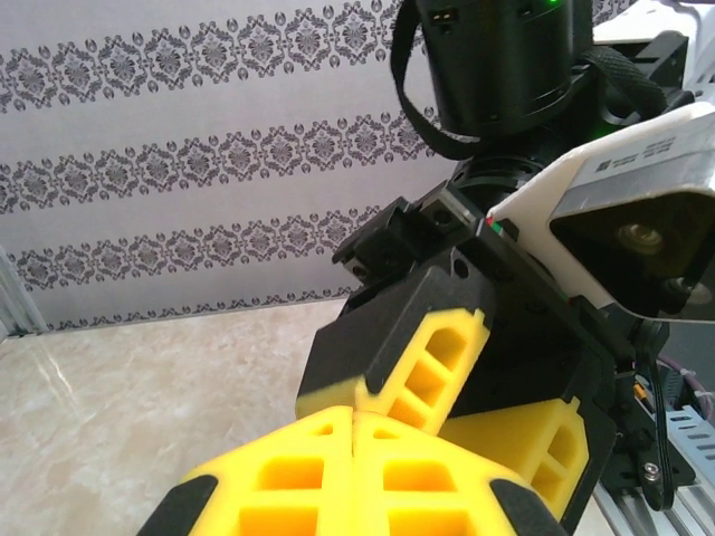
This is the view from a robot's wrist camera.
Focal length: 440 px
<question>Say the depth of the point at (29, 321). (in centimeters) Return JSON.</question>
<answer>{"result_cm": 72.0}</answer>
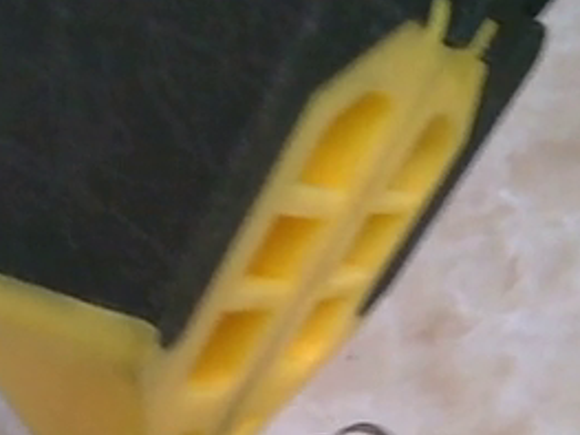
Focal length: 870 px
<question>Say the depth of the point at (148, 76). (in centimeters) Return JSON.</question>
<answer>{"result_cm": 7.1}</answer>
